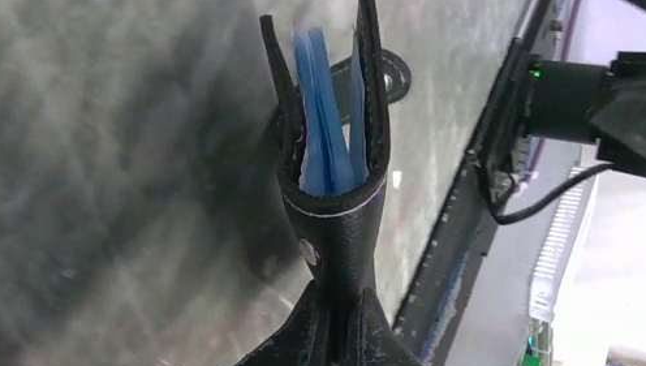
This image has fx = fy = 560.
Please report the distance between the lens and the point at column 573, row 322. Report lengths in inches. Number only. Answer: 83.3
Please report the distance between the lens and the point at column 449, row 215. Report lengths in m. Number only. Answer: 0.376
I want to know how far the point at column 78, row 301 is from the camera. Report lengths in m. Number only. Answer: 0.141
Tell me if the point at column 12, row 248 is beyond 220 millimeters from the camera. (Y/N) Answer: N
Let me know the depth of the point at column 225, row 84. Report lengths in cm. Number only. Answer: 17.4
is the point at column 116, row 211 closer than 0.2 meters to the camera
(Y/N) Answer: Y
